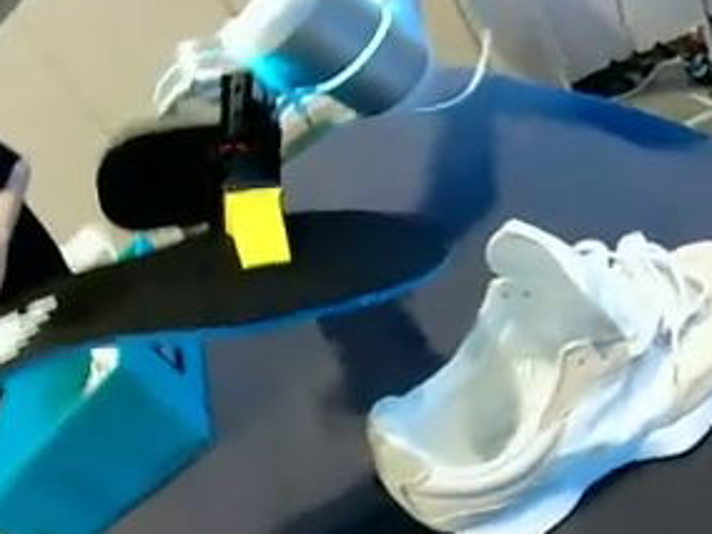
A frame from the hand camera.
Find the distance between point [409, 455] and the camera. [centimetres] Looks like 24.8 cm.
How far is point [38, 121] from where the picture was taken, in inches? Point [38, 121] sits about 86.5 in away.
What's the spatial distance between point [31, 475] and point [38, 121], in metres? Just about 2.323 m.
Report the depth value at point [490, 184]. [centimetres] Around 62.8 cm.
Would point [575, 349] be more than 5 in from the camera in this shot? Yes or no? yes
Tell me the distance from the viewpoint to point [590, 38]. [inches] Looks like 88.4 in.
